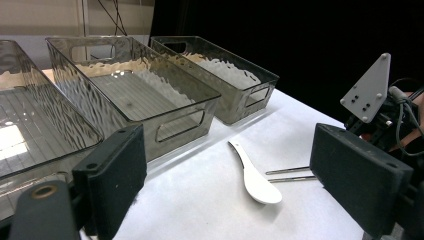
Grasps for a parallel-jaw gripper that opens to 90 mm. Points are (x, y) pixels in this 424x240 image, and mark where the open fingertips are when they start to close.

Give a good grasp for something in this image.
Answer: [[233, 172], [263, 174]]

